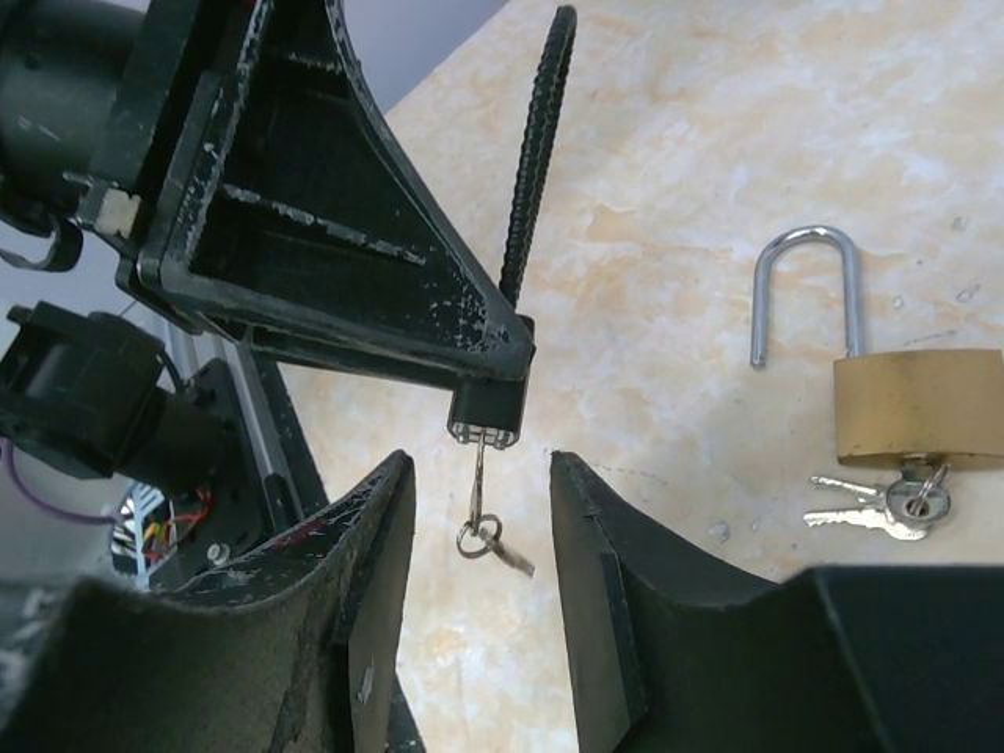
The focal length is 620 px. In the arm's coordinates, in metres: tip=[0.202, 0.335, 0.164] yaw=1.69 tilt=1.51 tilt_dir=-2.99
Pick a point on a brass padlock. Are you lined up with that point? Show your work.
Brass padlock: pixel (912, 407)
Where the gripper would land if it went straight down: (654, 615)
Error right in the image ≈ 0.115 m
Error up in the image ≈ 0.057 m
Image right, in the arm's axes = (cos(yaw), sin(yaw)) = (cos(1.69), sin(1.69)) = (-0.119, 0.993)
Image up, in the arm's axes = (-sin(yaw), cos(yaw)) = (-0.993, -0.119)
Move = error right × image right + error up × image up = 0.115 × (-0.119, 0.993) + 0.057 × (-0.993, -0.119) = (-0.070, 0.107) m
New position = tip + move = (0.202, 0.335) + (-0.070, 0.107) = (0.132, 0.442) m
Distance to move = √((-0.070)² + 0.107²) = 0.128 m
Lined up (within 0.02 m)? 0.128 ≥ 0.02, so no
